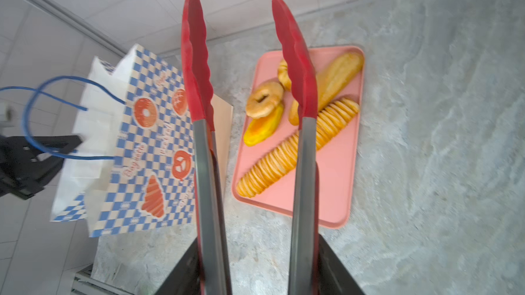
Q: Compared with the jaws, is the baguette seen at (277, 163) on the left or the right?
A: right
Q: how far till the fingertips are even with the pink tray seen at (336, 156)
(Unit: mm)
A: 293 mm
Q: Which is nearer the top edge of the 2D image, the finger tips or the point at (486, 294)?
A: the finger tips
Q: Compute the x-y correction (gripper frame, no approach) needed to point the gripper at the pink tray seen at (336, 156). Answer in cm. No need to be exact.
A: 16 cm to the right / 15 cm down
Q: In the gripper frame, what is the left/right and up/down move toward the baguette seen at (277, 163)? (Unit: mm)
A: 36 mm to the right / 170 mm down
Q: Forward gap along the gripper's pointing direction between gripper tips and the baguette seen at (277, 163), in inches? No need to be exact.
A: 12 in
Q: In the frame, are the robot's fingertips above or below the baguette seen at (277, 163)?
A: below
